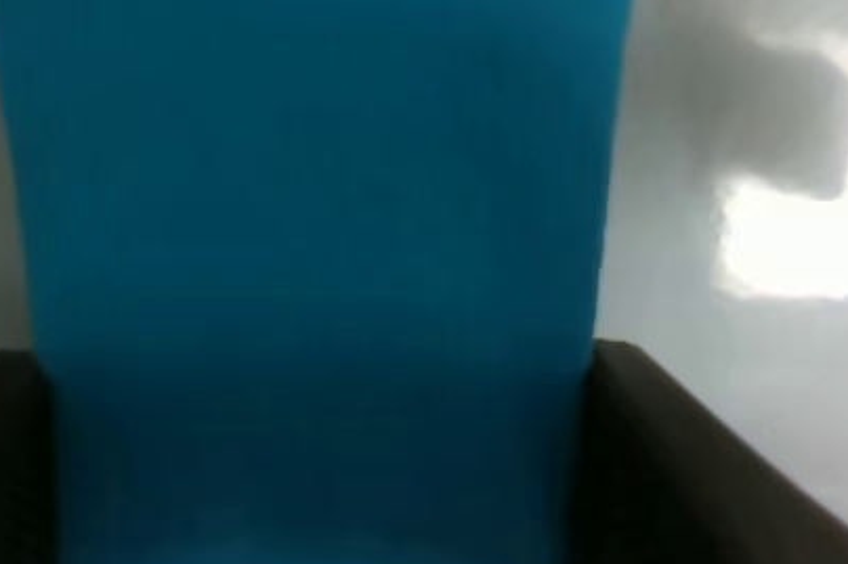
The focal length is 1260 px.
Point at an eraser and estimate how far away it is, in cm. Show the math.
Location: (305, 131)
Edges: (17, 203), (605, 203)
Size in the image = 605 - 17 = 588 px
True size ~ 5.3 cm
Depth = focal length * true size / size in the image = 1260 * 5.3 / 588 = 11.4 cm
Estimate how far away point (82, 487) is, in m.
0.124
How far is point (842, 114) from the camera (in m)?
0.126
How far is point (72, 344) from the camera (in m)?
0.120
